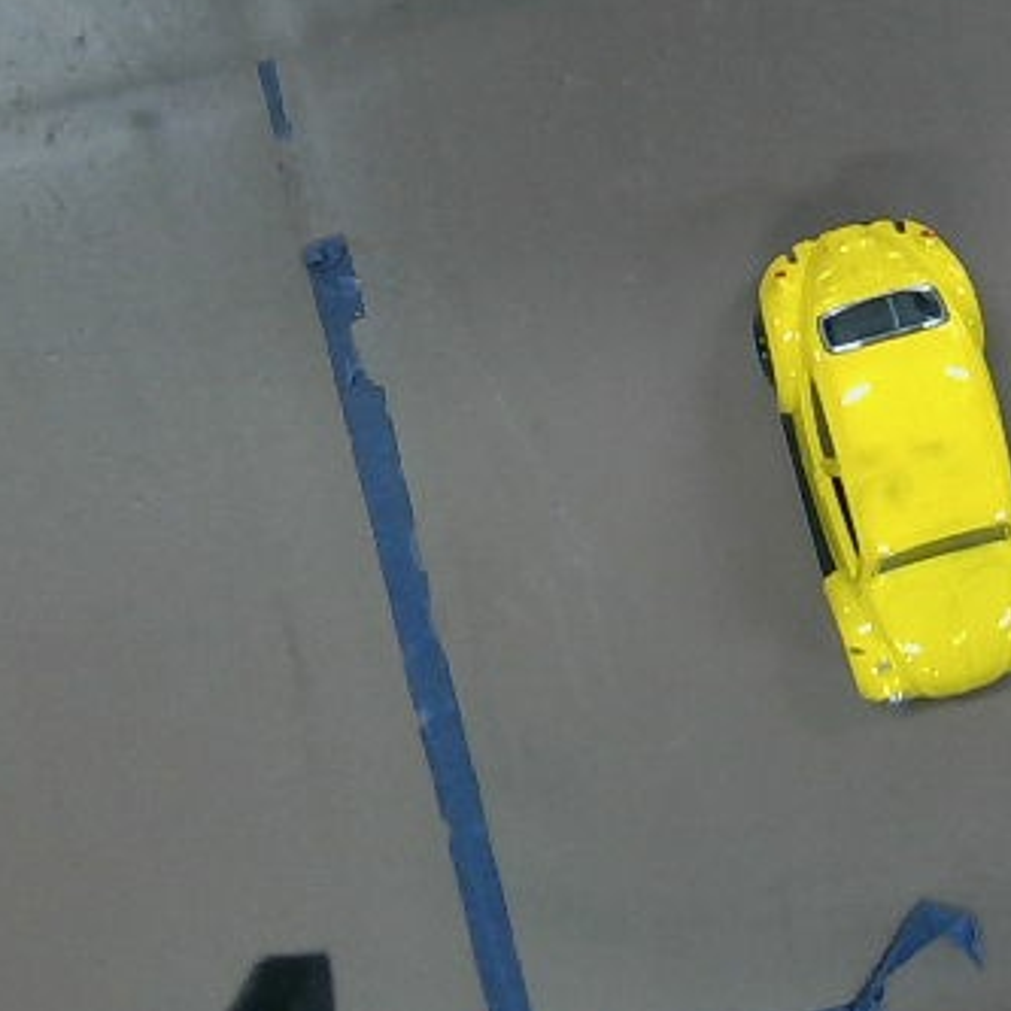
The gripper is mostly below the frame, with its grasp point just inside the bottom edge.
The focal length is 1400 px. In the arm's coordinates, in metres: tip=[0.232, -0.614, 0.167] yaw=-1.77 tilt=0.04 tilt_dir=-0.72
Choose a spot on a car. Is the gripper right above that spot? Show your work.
Car: at (866, 308)
Spot straight below the gripper: (692, 681)
Error right in the image ≈ 0.036 m
Error up in the image ≈ 0.085 m
Image right, in the arm's axes = (cos(yaw), sin(yaw)) = (cos(-1.77), sin(-1.77)) = (-0.198, -0.980)
Image up, in the arm's axes = (-sin(yaw), cos(yaw)) = (0.980, -0.198)
Move = error right × image right + error up × image up = 0.036 × (-0.198, -0.980) + 0.085 × (0.980, -0.198) = (0.076, -0.052) m
New position = tip + move = (0.232, -0.614) + (0.076, -0.052) = (0.308, -0.666) m
Distance to move = √(0.076² + (-0.052)²) = 0.092 m
Lined up (within 0.02 m)? 0.092 ≥ 0.02, so no
